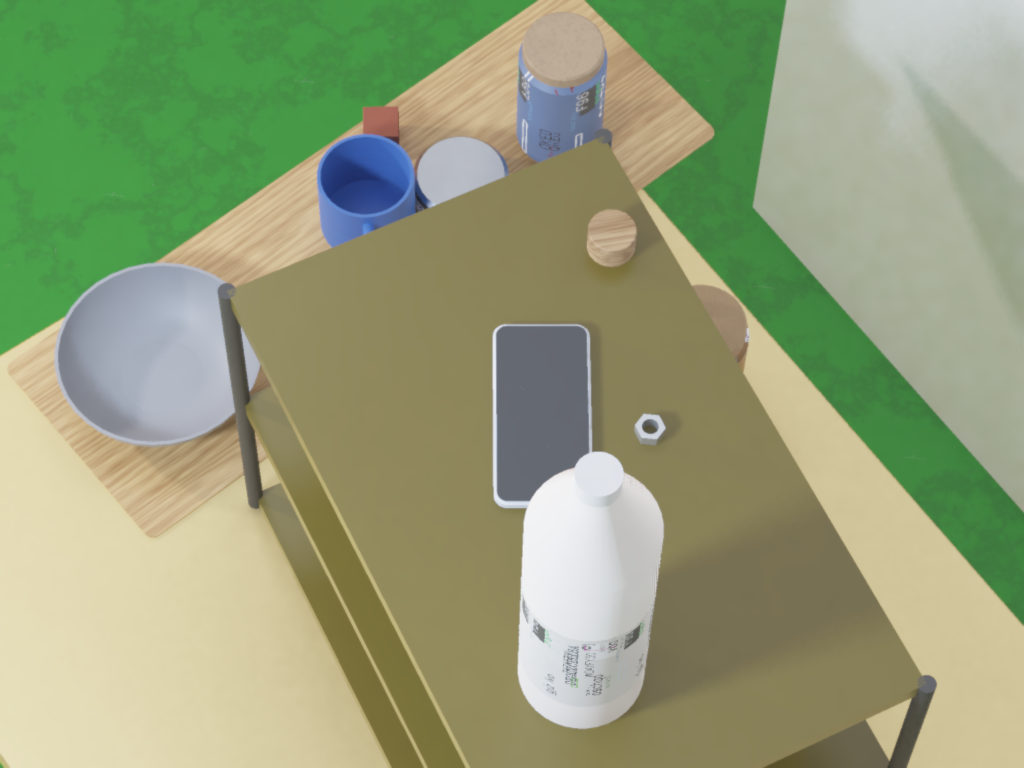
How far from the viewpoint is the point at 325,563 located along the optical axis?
2.349m

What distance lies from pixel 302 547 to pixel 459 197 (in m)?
0.394

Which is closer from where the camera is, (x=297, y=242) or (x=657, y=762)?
(x=657, y=762)

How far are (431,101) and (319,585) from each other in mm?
493

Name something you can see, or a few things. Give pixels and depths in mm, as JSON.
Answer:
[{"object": "nut", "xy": [652, 422], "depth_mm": 2208}, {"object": "jar", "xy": [560, 84], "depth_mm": 2617}]

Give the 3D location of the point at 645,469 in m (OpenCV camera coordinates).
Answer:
(0.096, 0.062, 2.197)

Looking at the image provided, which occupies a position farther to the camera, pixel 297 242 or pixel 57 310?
pixel 57 310

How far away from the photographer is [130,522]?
8.436 feet

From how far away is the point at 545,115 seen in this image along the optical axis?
2.660 meters

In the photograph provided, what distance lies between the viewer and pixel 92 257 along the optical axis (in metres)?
3.440

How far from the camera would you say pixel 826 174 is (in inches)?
128.61

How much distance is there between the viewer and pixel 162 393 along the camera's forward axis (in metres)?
2.621

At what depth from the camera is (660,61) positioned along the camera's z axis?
3.573 metres

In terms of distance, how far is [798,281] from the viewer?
11.281ft

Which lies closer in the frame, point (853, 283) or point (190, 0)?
point (853, 283)

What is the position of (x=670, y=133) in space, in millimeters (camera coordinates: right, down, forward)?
(143, -226, 2755)

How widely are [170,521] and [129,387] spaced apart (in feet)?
0.431

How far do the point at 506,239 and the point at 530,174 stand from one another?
0.060m
